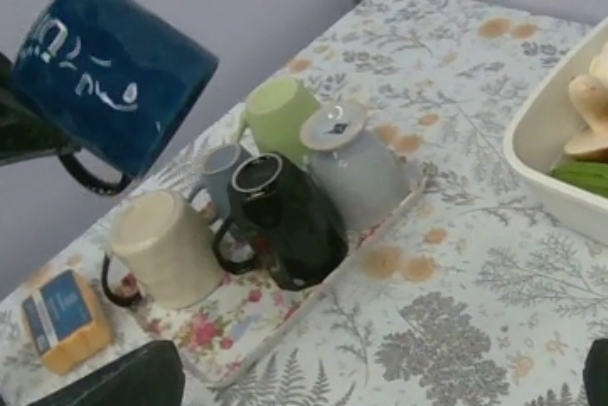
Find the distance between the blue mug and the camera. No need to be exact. 15 in.
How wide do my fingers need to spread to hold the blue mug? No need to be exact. Best guess: 4 in.
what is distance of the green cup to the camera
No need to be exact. Approximately 28 in.
